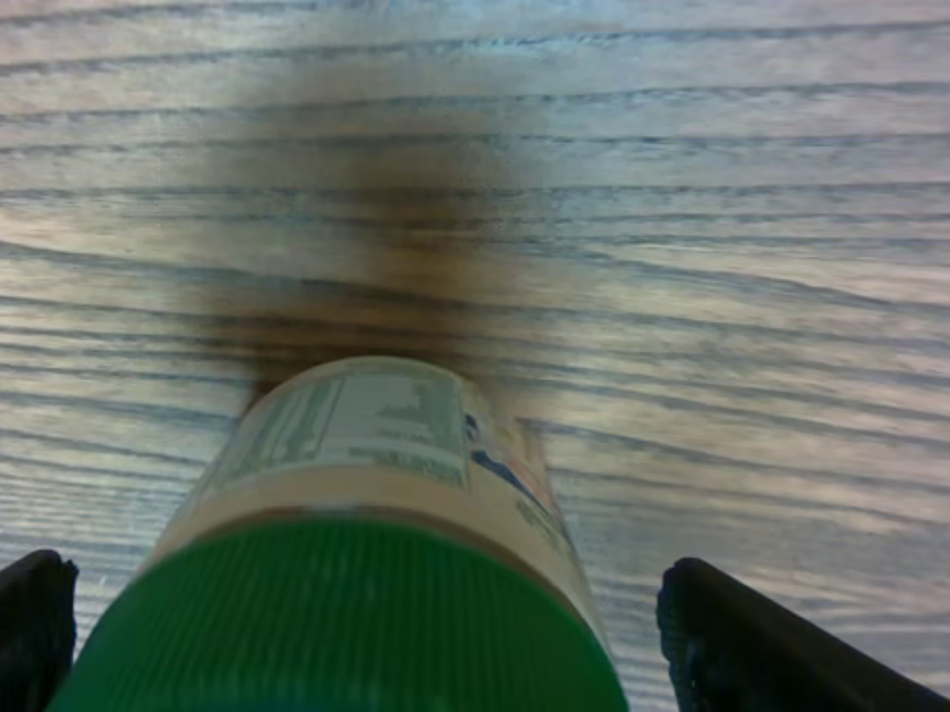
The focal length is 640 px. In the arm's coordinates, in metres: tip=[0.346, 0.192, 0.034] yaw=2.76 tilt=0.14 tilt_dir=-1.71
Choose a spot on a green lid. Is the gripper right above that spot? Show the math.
Green lid: pixel (331, 614)
Going straight down, the gripper lands at: (390, 463)
Error right in the image: about -0.003 m
Error up in the image: about 0.024 m, ignoring height (the point only appears below the landing spot because of the viewpoint)
Image right, in the arm's axes = (cos(yaw), sin(yaw)) = (cos(2.76), sin(2.76)) = (-0.928, 0.372)
Image up, in the arm's axes = (-sin(yaw), cos(yaw)) = (-0.372, -0.928)
Move = error right * image right + error up * image up = -0.003 * (-0.928, 0.372) + 0.024 * (-0.372, -0.928) = (-0.006, -0.023) m
Goal = tip + move = (0.346, 0.192) + (-0.006, -0.023) = (0.340, 0.169) m
Distance to move = sqrt((-0.006)^2 + (-0.023)^2) = 0.024 m
Lined up (within 0.02 m)? 0.024 >= 0.02, so no
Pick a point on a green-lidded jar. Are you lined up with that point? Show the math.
Green-lidded jar: pixel (361, 582)
Going straight down, the gripper lands at: (390, 463)
Error right in the image: about -0.001 m
Error up in the image: about 0.023 m, ignoring height (the point only appears below the landing spot because of the viewpoint)
Image right, in the arm's axes = (cos(yaw), sin(yaw)) = (cos(2.76), sin(2.76)) = (-0.928, 0.372)
Image up, in the arm's axes = (-sin(yaw), cos(yaw)) = (-0.372, -0.928)
Move = error right * image right + error up * image up = -0.001 * (-0.928, 0.372) + 0.023 * (-0.372, -0.928) = (-0.008, -0.022) m
Goal = tip + move = (0.346, 0.192) + (-0.008, -0.022) = (0.338, 0.170) m
Distance to move = sqrt((-0.008)^2 + (-0.022)^2) = 0.023 m
Lined up (within 0.02 m)? 0.023 >= 0.02, so no
